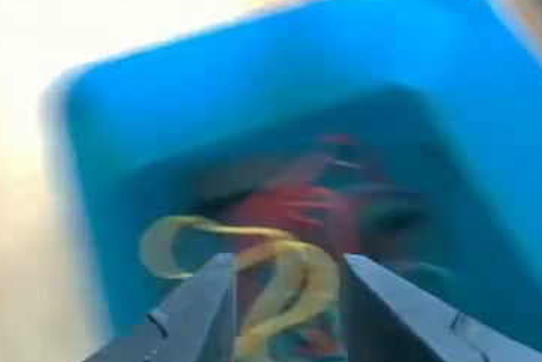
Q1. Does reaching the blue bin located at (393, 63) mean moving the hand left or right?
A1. It's right for the blue bin located at (393, 63).

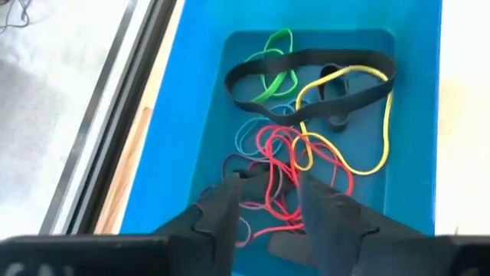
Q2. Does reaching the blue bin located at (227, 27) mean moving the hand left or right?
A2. It's left for the blue bin located at (227, 27).

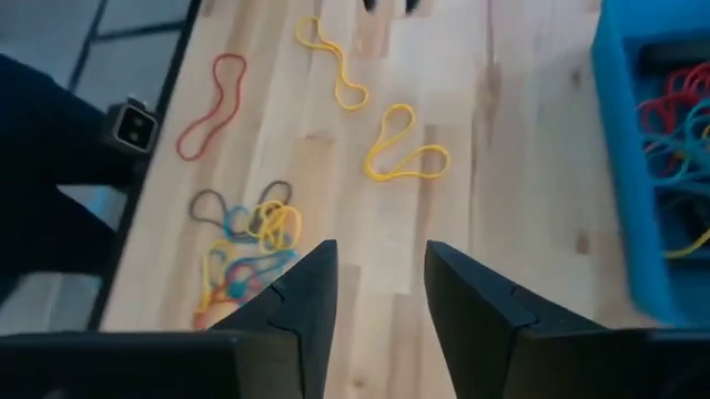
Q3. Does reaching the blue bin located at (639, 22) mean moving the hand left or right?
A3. It's right for the blue bin located at (639, 22).

